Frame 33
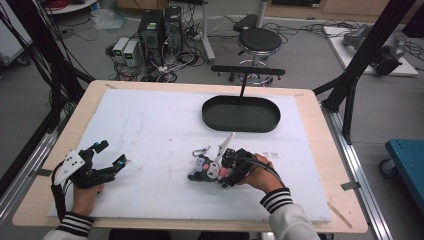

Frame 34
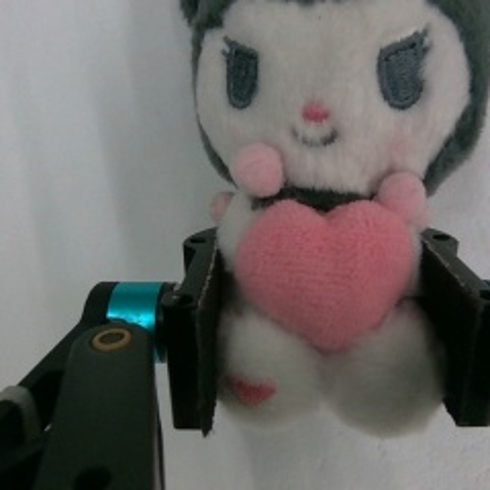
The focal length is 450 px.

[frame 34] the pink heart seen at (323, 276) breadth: 3 cm
